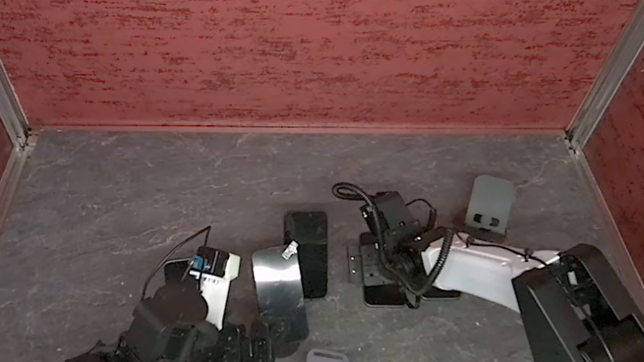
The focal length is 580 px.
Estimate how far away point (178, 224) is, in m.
1.087
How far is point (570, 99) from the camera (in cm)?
120.9
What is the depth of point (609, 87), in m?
1.158
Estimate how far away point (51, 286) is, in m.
1.005
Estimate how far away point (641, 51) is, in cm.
107.2
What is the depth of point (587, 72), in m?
1.156
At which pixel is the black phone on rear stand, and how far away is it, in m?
(310, 231), 0.940 m
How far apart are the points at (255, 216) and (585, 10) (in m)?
0.701
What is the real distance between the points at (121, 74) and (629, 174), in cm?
99.8
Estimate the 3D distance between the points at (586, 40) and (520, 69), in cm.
12.2
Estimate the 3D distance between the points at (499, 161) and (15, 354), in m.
0.966
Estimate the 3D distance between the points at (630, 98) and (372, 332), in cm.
67.6
